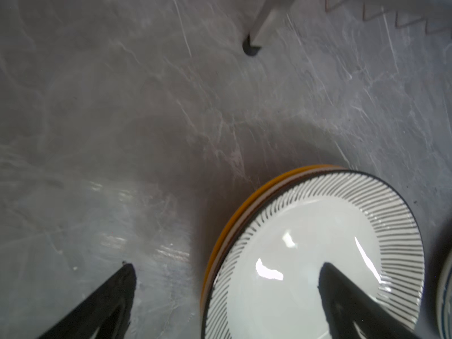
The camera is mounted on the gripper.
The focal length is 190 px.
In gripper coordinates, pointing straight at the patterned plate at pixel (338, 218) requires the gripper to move down.
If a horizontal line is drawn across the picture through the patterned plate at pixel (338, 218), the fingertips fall below it.
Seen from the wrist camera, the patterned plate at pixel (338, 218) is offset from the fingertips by 10.8 cm to the right.
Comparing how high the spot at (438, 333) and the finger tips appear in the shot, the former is lower.
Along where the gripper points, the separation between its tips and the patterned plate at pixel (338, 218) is 8.1 cm.
